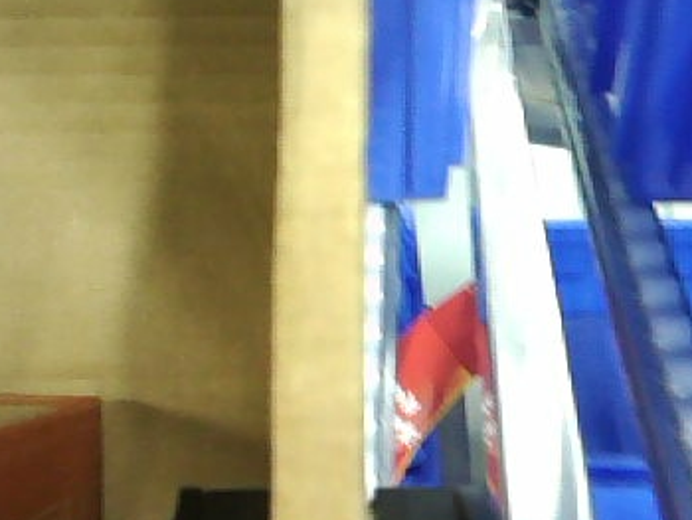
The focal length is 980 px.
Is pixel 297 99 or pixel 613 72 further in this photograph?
pixel 613 72

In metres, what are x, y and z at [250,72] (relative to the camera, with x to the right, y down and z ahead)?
(-0.025, -0.049, 0.258)

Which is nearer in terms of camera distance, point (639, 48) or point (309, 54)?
point (309, 54)

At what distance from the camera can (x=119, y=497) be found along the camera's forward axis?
0.829 feet

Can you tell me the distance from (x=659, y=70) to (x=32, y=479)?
474 mm

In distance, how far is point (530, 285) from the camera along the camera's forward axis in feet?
2.022

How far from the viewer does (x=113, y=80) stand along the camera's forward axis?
25.9cm

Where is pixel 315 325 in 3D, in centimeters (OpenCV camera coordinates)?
(-0.2, 0.5, 8.0)

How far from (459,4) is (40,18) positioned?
29.7 centimetres

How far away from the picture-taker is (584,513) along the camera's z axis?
50.0cm

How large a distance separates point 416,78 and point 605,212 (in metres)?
0.170

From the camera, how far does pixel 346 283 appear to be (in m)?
0.080

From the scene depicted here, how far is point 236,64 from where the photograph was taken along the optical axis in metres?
0.258

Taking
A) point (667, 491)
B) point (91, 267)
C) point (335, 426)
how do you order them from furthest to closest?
point (667, 491) > point (91, 267) > point (335, 426)

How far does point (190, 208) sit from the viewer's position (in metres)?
0.255

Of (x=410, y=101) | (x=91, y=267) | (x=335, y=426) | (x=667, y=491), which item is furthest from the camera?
(x=410, y=101)

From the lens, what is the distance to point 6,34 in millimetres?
260

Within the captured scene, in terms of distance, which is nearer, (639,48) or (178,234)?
(178,234)

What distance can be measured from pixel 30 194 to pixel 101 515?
3.38 inches

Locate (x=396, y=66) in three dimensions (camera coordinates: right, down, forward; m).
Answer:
(0.028, -0.107, 0.548)

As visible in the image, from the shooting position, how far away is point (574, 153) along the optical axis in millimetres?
711

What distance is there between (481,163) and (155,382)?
18.78 inches
